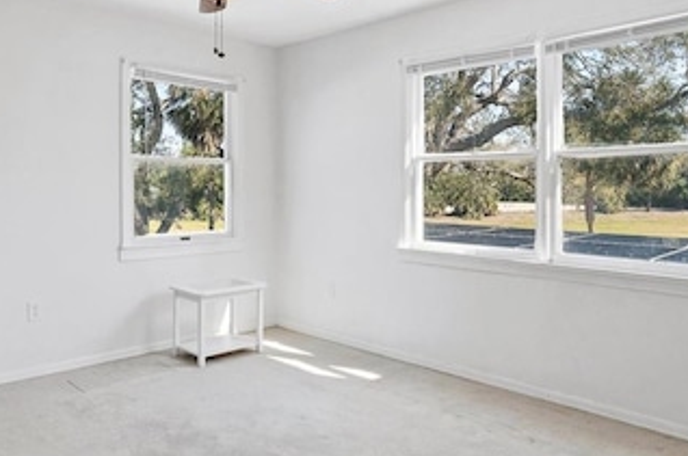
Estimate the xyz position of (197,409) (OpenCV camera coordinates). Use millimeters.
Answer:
(-809, 989, 3520)

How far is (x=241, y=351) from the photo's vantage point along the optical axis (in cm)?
473

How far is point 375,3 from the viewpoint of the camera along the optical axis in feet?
13.8

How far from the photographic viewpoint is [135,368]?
13.9 ft

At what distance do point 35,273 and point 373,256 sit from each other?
2323mm

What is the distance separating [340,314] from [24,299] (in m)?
2.28

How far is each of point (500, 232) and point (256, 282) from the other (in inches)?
78.3

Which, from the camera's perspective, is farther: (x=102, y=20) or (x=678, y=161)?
(x=102, y=20)

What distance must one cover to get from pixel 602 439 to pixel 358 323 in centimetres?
205

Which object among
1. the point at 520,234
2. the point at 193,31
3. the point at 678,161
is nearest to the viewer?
the point at 678,161

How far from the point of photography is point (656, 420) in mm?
3421

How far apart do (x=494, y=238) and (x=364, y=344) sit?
52.5 inches

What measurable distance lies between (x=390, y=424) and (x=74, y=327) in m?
2.23

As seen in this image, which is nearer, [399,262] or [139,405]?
[139,405]

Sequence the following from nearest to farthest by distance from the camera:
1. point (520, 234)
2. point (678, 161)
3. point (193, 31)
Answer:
point (678, 161)
point (520, 234)
point (193, 31)

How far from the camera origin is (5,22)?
378cm

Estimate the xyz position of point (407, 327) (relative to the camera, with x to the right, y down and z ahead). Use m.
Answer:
(0.43, 0.69, 4.58)

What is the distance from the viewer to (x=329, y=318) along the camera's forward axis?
16.9 feet

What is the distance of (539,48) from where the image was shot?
3794mm

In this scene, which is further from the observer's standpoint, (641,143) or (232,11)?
(232,11)

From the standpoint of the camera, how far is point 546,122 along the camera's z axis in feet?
12.5

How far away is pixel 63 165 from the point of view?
4110 millimetres

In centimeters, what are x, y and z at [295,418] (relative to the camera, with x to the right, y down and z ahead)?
(-27, 100, 343)
